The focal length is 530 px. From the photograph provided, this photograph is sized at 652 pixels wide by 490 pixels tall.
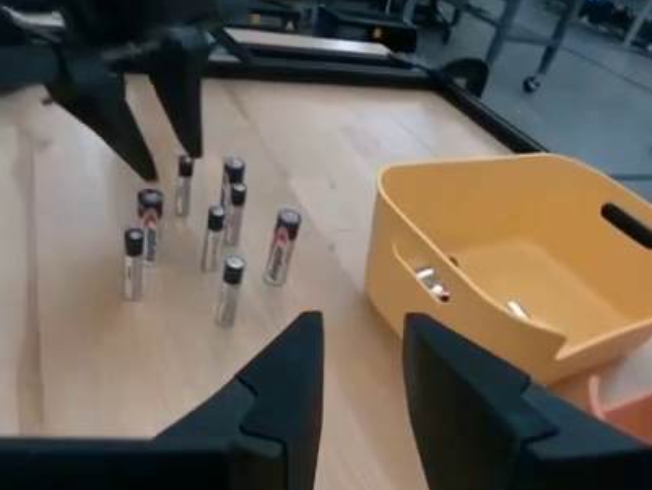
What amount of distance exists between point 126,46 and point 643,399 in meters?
0.331

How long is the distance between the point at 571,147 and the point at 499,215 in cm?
304.8

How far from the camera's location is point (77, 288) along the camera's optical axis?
0.289 meters

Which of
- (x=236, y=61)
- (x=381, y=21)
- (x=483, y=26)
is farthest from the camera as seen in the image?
(x=483, y=26)

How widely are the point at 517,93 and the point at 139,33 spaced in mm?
3824

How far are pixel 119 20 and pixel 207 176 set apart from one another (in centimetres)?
14.5

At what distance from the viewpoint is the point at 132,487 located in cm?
3.5

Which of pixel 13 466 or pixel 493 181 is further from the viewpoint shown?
pixel 493 181

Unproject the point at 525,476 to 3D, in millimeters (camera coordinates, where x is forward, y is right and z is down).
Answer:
(58, 22, 25)

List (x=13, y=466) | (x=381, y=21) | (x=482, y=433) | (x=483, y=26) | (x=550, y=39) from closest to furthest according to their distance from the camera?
(x=13, y=466) → (x=482, y=433) → (x=381, y=21) → (x=550, y=39) → (x=483, y=26)

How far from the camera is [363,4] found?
314.9 cm

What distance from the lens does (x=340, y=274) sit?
0.353m

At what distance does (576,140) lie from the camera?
10.571 ft

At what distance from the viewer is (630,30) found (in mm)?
5046

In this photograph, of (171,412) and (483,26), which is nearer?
(171,412)

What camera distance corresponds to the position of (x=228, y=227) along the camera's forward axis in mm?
349

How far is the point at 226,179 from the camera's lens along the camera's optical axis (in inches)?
13.42

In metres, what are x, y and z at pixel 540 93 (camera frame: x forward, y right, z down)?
(3.833, 1.560, -1.103)

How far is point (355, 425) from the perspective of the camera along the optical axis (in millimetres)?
262

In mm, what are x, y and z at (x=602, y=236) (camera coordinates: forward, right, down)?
(385, 201, -6)

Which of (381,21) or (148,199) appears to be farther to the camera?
(381,21)

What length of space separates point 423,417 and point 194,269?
0.254 metres

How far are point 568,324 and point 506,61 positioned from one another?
13.364 feet
